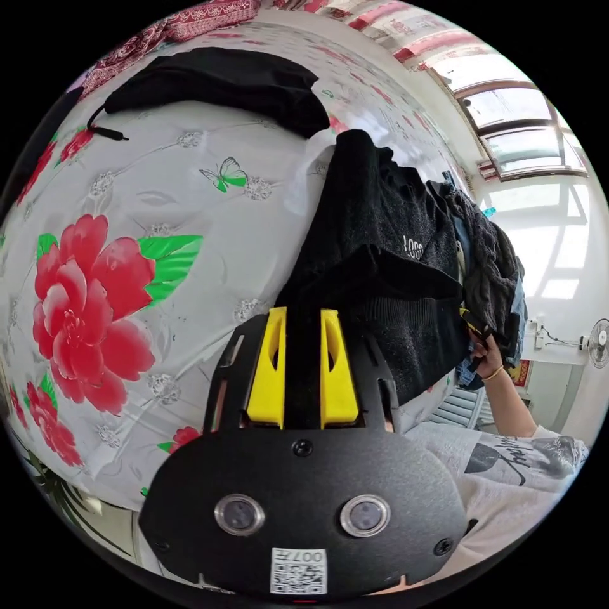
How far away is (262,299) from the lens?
0.187 meters

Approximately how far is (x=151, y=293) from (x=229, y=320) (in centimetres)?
8.4

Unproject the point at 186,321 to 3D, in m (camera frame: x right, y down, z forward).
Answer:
(-0.116, 0.012, 0.148)

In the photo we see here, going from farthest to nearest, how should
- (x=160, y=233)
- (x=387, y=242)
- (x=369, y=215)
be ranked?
(x=387, y=242) → (x=369, y=215) → (x=160, y=233)

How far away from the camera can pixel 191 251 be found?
14.9cm

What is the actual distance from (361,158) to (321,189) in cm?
7.6

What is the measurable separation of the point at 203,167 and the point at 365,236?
0.213 m

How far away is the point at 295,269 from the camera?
186 millimetres

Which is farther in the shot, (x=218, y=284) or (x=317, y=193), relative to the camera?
(x=317, y=193)

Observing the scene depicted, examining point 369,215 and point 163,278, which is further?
point 369,215

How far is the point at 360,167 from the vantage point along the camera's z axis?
195 millimetres

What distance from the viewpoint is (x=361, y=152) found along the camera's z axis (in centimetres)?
19.3

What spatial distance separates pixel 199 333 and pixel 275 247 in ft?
0.402

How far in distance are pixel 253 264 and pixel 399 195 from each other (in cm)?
35.5

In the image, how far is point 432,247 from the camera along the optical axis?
36.6 cm

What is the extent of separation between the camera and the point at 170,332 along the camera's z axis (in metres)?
0.140

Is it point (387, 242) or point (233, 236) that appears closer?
point (233, 236)

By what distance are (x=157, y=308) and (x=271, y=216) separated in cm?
15.8

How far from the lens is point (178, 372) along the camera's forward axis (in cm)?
14.3

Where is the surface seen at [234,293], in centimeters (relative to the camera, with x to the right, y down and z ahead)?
(-7.4, -1.6, 17.2)

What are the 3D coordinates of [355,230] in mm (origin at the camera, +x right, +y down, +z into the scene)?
(57, -93, 195)

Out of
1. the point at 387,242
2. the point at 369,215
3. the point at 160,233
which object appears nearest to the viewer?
the point at 160,233

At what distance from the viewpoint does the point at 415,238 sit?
33.5 centimetres
